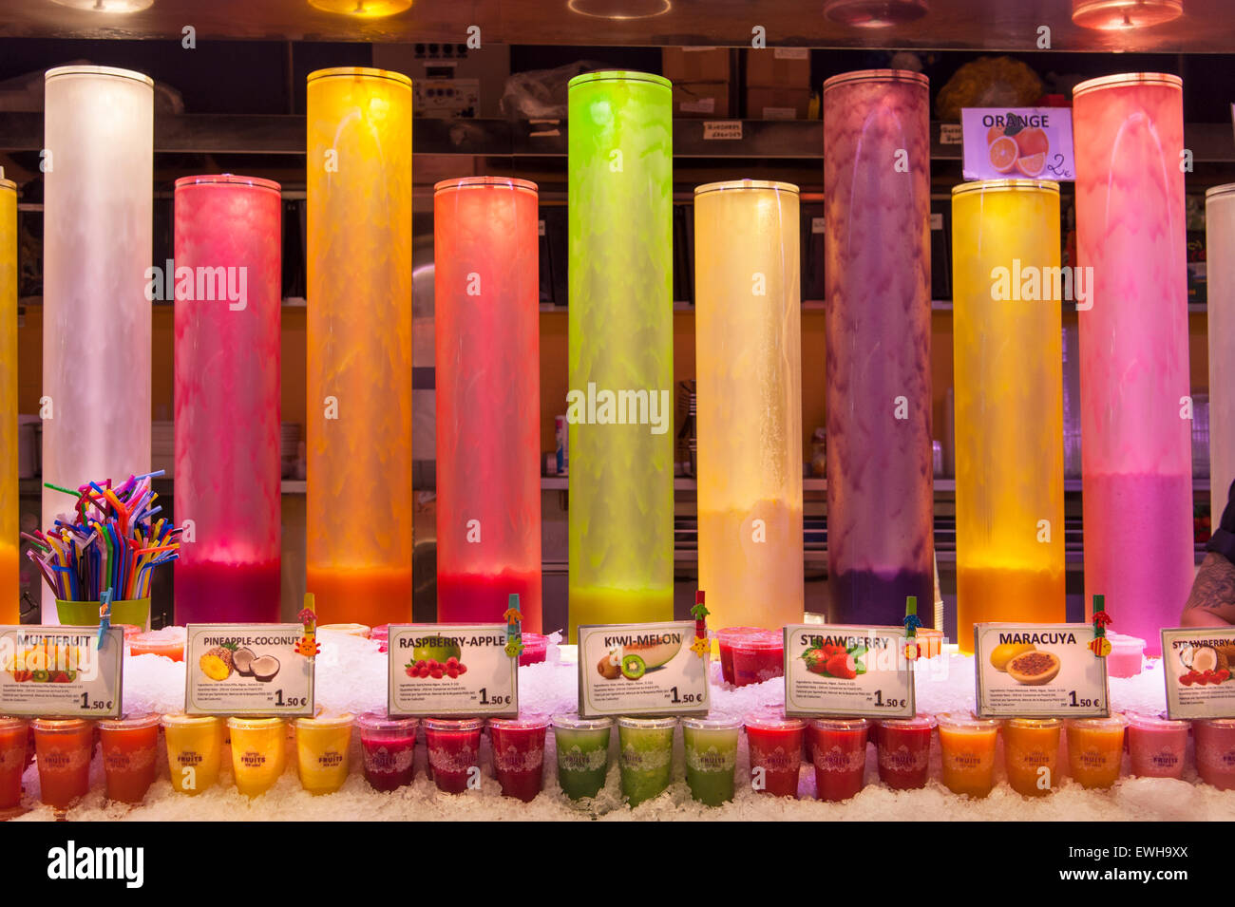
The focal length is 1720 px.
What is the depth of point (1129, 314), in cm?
260.0
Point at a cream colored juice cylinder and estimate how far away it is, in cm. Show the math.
Location: (750, 403)
Opposite edges: (746, 180), (753, 625)
Size in pixels = sqrt((753 - 746)^2 + (625 - 180)^2) = 445 px
True size: about 68.6 cm
Distance = focal length * true size / size in pixels = 1720 * 68.6 / 445 = 265.2 cm
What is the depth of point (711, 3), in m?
2.621
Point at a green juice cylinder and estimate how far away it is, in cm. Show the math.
Location: (621, 349)
Opposite edges: (621, 72), (621, 619)
Size in pixels = 619 - 72 = 547 px
True size: about 83.0 cm
Distance = focal length * true size / size in pixels = 1720 * 83.0 / 547 = 261.0 cm
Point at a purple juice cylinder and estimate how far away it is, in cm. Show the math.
Location: (878, 346)
Opposite edges: (878, 69), (878, 622)
Size in pixels = 622 - 69 = 553 px
True size: about 84.1 cm
Distance = focal length * true size / size in pixels = 1720 * 84.1 / 553 = 261.6 cm
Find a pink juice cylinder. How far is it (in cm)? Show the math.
Location: (1132, 349)
Opposite edges: (1128, 78), (1148, 651)
Size in pixels = sqrt((1148 - 1128)^2 + (651 - 78)^2) = 573 px
True size: about 86.8 cm
Distance = focal length * true size / size in pixels = 1720 * 86.8 / 573 = 260.6 cm
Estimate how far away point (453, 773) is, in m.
2.346
